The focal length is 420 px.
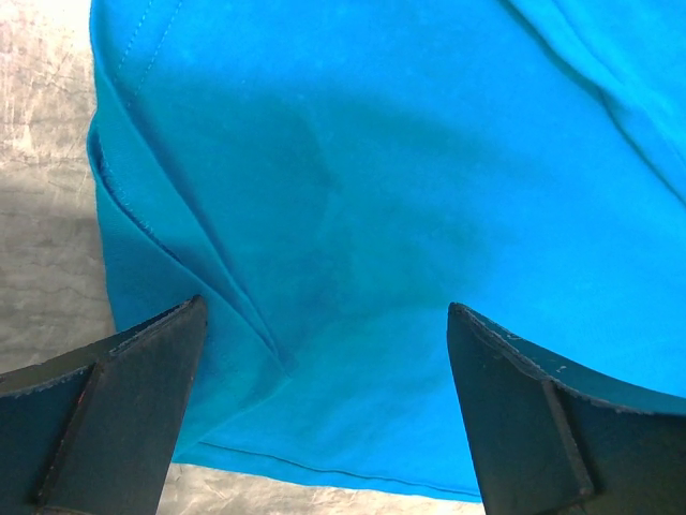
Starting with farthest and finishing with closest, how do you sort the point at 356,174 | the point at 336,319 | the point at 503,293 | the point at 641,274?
1. the point at 641,274
2. the point at 503,293
3. the point at 336,319
4. the point at 356,174

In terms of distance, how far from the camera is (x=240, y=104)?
0.14 metres

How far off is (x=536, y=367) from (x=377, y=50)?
4.47 inches

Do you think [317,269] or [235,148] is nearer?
[235,148]

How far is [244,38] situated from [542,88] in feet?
0.39

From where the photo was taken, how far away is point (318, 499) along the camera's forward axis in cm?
21.9

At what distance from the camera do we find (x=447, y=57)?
152 mm

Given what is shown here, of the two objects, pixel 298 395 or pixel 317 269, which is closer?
pixel 317 269

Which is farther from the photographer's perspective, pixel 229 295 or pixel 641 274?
pixel 641 274

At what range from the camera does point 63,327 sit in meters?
0.14

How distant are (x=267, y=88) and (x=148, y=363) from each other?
0.09 meters

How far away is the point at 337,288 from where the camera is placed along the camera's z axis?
0.17m

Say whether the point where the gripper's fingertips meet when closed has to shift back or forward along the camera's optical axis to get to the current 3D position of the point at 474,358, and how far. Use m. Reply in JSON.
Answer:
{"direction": "back", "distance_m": 0.032}

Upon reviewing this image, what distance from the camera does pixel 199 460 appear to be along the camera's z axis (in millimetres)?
184

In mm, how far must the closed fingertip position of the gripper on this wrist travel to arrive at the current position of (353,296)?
31

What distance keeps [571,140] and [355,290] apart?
0.12 metres

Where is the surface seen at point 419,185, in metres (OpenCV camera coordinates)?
(0.031, -0.030, 0.168)

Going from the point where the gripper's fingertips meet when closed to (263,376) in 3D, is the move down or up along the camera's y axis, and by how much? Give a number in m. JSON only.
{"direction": "down", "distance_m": 0.032}

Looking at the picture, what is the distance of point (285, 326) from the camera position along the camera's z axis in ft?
0.57

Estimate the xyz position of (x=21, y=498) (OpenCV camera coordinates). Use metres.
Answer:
(-0.053, 0.039, 0.069)

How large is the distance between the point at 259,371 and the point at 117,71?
121 millimetres

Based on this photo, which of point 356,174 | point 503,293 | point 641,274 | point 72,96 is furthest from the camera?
point 641,274

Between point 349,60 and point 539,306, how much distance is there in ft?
0.51

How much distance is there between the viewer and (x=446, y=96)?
158 millimetres

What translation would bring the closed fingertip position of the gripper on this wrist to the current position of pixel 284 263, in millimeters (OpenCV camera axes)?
(-16, -16, 14)

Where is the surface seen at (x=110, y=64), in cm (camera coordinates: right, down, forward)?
(-6.7, -5.7, 12.1)

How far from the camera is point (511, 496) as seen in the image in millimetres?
92
